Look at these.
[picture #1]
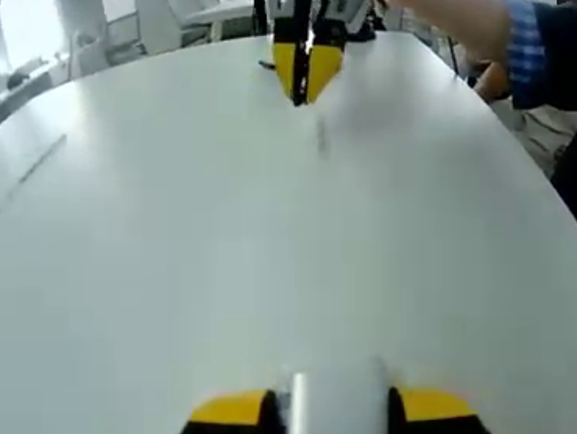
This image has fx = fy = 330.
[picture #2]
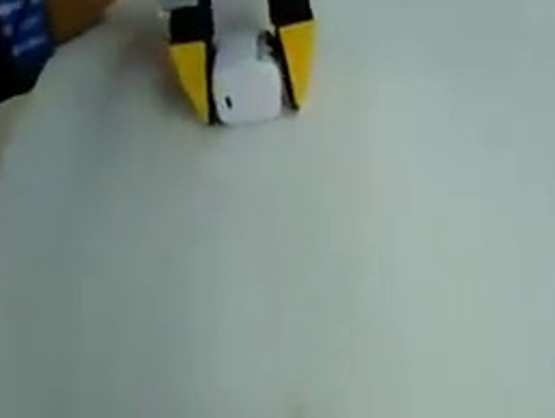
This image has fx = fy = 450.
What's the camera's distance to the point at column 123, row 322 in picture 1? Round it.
16cm
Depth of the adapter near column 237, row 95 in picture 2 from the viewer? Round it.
24cm
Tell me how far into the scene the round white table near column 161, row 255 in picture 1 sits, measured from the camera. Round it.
19cm
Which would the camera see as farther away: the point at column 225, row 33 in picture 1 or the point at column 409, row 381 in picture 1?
the point at column 225, row 33 in picture 1
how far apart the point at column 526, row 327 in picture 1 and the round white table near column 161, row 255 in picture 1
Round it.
21cm
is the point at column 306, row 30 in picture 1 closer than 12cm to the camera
nope
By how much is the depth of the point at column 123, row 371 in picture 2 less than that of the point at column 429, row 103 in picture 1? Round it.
14cm
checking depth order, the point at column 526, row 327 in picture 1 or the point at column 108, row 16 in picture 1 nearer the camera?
the point at column 526, row 327 in picture 1
